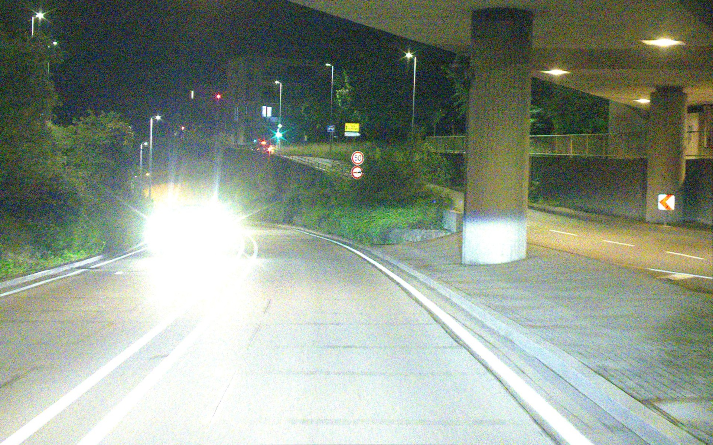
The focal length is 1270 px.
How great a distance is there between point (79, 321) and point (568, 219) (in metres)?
35.3

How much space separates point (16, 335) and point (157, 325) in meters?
1.82

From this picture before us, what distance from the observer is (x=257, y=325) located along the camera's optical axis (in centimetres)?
1582

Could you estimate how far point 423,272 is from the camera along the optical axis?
26.4m

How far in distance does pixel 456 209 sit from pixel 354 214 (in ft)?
48.7

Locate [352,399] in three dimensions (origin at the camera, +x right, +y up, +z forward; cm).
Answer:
(-1, -142, 997)

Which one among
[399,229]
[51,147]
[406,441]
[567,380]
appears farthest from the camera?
[399,229]

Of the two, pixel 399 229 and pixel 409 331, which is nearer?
pixel 409 331

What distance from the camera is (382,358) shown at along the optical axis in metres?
12.6

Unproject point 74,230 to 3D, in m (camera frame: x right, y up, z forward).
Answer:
(-6.53, -0.29, 29.72)

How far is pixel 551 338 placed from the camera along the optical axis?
43.1ft

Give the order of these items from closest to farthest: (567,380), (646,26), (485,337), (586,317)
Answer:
(567,380), (485,337), (586,317), (646,26)

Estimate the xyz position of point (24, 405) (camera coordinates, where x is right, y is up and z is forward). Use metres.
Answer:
(-2.48, -1.40, 9.59)

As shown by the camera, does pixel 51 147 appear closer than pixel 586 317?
No

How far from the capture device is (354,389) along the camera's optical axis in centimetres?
1056

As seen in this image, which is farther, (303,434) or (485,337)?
(485,337)

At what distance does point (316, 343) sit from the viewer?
45.4ft

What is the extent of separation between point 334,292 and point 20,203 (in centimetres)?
895

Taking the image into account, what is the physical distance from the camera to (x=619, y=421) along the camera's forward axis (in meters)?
8.84

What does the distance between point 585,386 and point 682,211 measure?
117 feet

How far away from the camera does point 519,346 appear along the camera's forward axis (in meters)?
13.5

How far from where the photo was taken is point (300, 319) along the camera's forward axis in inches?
648

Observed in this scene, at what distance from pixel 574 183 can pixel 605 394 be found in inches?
1864
